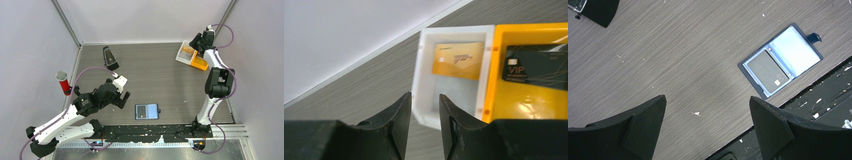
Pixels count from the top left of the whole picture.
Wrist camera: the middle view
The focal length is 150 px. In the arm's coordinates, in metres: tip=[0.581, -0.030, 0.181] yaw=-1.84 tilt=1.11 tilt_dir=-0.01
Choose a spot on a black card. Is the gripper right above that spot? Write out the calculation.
Black card: at (535, 66)
Going straight down, the gripper lands at: (462, 100)
Gap right in the image ~ 0.120 m
Gap up in the image ~ 0.049 m
Image right, in the arm's axes = (cos(yaw), sin(yaw)) = (cos(-1.84), sin(-1.84)) = (-0.266, -0.964)
Image up, in the arm's axes = (-sin(yaw), cos(yaw)) = (0.964, -0.266)
Move = gap right * image right + gap up * image up = 0.120 * (-0.266, -0.964) + 0.049 * (0.964, -0.266) = (0.015, -0.129) m
Goal = tip + move = (0.581, -0.030) + (0.015, -0.129) = (0.596, -0.159) m
Distance to move = sqrt(0.015**2 + (-0.129)**2) = 0.130 m
Lined up (within 0.02 m)? 0.130 >= 0.02, so no
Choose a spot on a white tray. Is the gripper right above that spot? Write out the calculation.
White tray: at (424, 50)
Going straight down, the gripper lands at: (462, 100)
Gap right in the image ~ -0.045 m
Gap up in the image ~ 0.088 m
Image right, in the arm's axes = (cos(yaw), sin(yaw)) = (cos(-1.84), sin(-1.84)) = (-0.266, -0.964)
Image up, in the arm's axes = (-sin(yaw), cos(yaw)) = (0.964, -0.266)
Move = gap right * image right + gap up * image up = -0.045 * (-0.266, -0.964) + 0.088 * (0.964, -0.266) = (0.097, 0.020) m
Goal = tip + move = (0.581, -0.030) + (0.097, 0.020) = (0.678, -0.010) m
Distance to move = sqrt(0.097**2 + 0.020**2) = 0.099 m
Lined up (within 0.02 m)? 0.099 >= 0.02, so no
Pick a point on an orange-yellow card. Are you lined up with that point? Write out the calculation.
Orange-yellow card: at (458, 60)
Going straight down, the gripper lands at: (462, 100)
Gap right in the image ~ 0.005 m (measured in the arm's xy plane; from this camera angle, the point appears left of the landing spot)
Gap up in the image ~ 0.072 m
Image right, in the arm's axes = (cos(yaw), sin(yaw)) = (cos(-1.84), sin(-1.84)) = (-0.266, -0.964)
Image up, in the arm's axes = (-sin(yaw), cos(yaw)) = (0.964, -0.266)
Move = gap right * image right + gap up * image up = 0.005 * (-0.266, -0.964) + 0.072 * (0.964, -0.266) = (0.068, -0.024) m
Goal = tip + move = (0.581, -0.030) + (0.068, -0.024) = (0.649, -0.054) m
Distance to move = sqrt(0.068**2 + (-0.024)**2) = 0.072 m
Lined up (within 0.02 m)? 0.072 >= 0.02, so no
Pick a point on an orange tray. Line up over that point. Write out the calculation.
Orange tray: at (518, 100)
Going straight down, the gripper lands at: (462, 100)
Gap right in the image ~ 0.097 m
Gap up in the image ~ 0.000 m
Image right, in the arm's axes = (cos(yaw), sin(yaw)) = (cos(-1.84), sin(-1.84)) = (-0.266, -0.964)
Image up, in the arm's axes = (-sin(yaw), cos(yaw)) = (0.964, -0.266)
Move = gap right * image right + gap up * image up = 0.097 * (-0.266, -0.964) + 0.000 * (0.964, -0.266) = (-0.026, -0.094) m
Goal = tip + move = (0.581, -0.030) + (-0.026, -0.094) = (0.555, -0.124) m
Distance to move = sqrt((-0.026)**2 + (-0.094)**2) = 0.098 m
Lined up before moving (within 0.02 m)? 0.098 >= 0.02, so no
